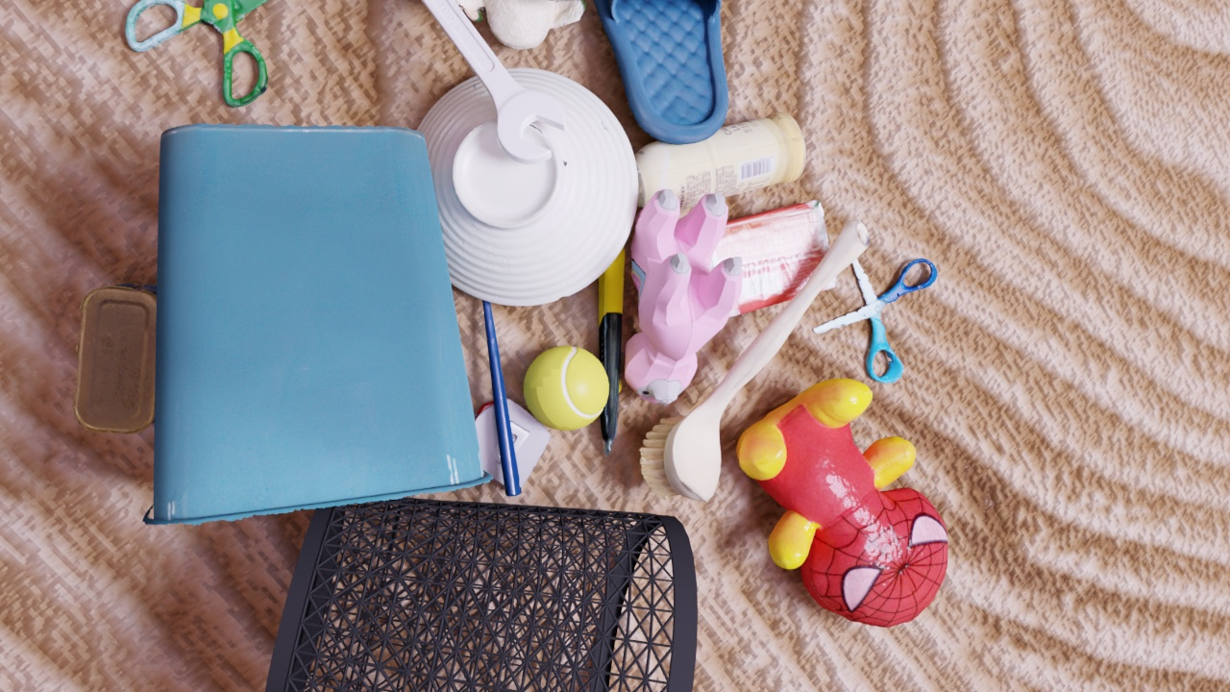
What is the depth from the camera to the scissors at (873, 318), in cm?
77.8
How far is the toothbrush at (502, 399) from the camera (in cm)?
67.1
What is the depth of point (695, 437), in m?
0.665
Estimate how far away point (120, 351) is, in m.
0.567
